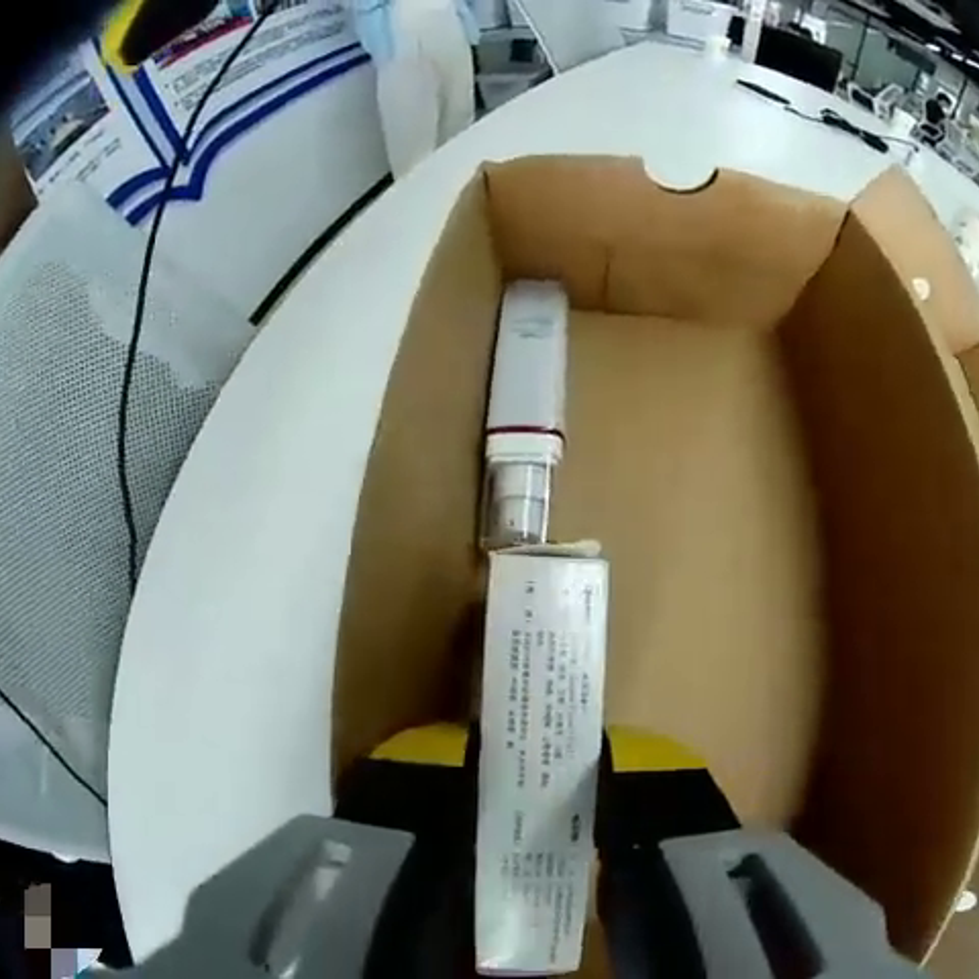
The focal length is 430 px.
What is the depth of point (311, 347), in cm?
20.6
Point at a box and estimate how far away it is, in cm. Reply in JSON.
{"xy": [780, 468], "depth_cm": 16.3}
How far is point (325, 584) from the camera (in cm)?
16.6
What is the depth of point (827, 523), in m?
0.151
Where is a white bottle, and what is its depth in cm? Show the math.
Location: (529, 372)
Opposite edges: (488, 414), (564, 417)
Apparent size = sqrt((564 - 488)^2 + (417 - 414)^2) = 76 px
Physical size ≈ 2.7 cm
Depth = focal length * physical size / apparent size = 430 * 2.7 / 76 = 15.3 cm
